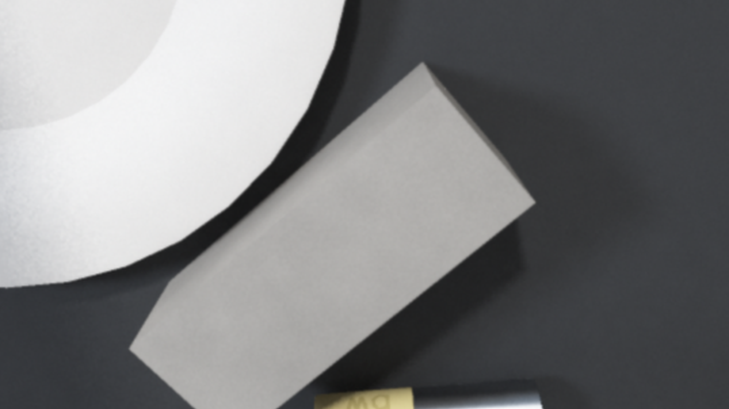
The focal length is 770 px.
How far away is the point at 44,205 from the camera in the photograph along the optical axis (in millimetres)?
221

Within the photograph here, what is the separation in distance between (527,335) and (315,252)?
3.55 inches

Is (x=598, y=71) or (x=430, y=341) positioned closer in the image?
(x=598, y=71)

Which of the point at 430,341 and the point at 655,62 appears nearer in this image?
the point at 655,62

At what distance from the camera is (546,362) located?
0.818 ft

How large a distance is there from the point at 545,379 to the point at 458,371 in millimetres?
29

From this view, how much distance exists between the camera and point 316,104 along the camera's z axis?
0.223 metres

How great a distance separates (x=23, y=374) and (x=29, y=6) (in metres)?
0.117

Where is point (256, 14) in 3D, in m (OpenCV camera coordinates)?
(-0.029, -0.051, 0.205)

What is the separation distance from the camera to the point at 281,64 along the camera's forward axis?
0.207 meters

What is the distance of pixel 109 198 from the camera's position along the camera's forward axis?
0.220 meters

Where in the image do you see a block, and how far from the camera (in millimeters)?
[331, 255], 192 millimeters

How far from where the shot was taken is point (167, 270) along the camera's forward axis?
239 mm

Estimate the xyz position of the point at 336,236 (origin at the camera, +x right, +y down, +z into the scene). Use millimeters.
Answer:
(-7, 8, 190)

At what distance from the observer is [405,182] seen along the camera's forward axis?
186mm

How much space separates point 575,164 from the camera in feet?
0.751

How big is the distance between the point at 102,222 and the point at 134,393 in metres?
0.065
